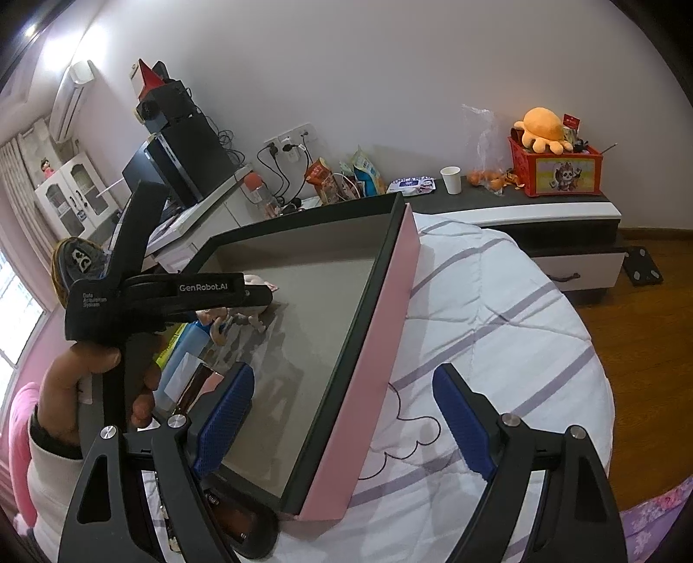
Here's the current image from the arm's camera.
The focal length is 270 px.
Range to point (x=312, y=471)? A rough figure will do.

9 centimetres.

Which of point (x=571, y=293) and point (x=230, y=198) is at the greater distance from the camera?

Point (x=230, y=198).

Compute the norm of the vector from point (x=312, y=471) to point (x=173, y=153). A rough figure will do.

115 centimetres.

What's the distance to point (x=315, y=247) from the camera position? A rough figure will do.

28 centimetres.

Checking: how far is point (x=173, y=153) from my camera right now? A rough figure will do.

79 centimetres.

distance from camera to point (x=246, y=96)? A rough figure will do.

87 centimetres.

